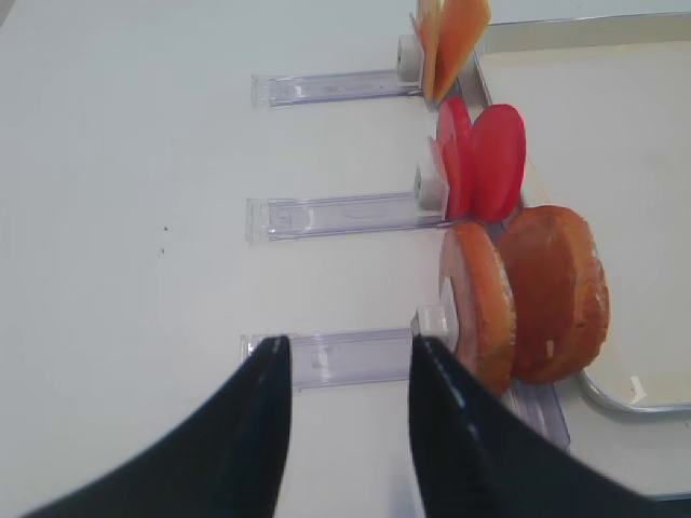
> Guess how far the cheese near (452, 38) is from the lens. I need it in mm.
423 mm.
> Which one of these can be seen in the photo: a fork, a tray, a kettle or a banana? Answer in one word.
Tray
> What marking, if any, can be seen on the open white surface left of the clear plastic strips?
There are a couple of tiny dark specks on it.
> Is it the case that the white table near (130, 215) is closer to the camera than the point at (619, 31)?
Yes
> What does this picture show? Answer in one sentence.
Black gripper fingers reach over a white surface where pairs of orange, red and brown food-like pieces stand by clear plastic strips, next to a pale tray.
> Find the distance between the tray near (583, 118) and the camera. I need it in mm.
Depth: 445 mm.
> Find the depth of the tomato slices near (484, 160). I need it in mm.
Approximately 350 mm.
